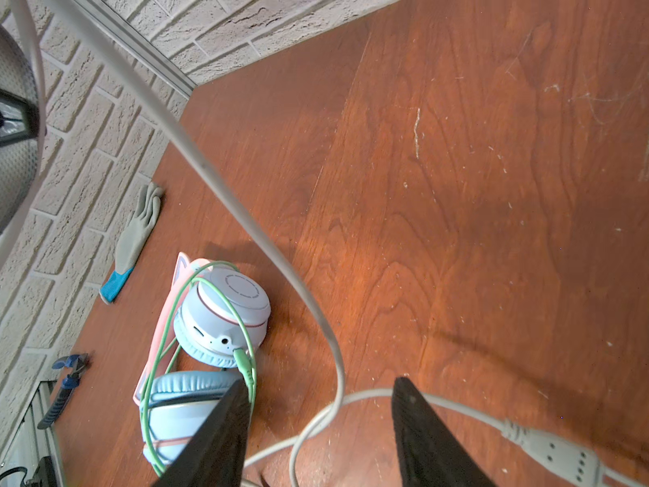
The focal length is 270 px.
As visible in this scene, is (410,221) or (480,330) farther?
(410,221)

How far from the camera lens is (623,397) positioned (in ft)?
0.442

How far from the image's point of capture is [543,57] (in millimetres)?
207

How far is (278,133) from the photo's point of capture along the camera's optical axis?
383mm

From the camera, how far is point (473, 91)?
23.2 cm

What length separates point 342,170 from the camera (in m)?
0.289

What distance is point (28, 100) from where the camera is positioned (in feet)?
0.454

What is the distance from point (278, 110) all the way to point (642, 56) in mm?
362

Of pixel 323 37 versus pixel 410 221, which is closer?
pixel 410 221

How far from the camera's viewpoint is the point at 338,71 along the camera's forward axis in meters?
0.350

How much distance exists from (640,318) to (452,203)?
11.2cm

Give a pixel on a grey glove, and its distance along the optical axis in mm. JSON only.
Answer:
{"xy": [136, 235], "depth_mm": 521}

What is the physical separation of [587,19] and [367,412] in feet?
1.012

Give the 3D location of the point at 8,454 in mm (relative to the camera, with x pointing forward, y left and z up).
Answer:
(561, 654, -409)

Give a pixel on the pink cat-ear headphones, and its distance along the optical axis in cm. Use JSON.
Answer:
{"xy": [226, 311], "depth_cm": 21.8}

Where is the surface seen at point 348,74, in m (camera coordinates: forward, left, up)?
(0.337, -0.029, 0.198)

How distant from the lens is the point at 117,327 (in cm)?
47.5

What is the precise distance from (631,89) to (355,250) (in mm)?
203

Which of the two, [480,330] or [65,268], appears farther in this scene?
[65,268]
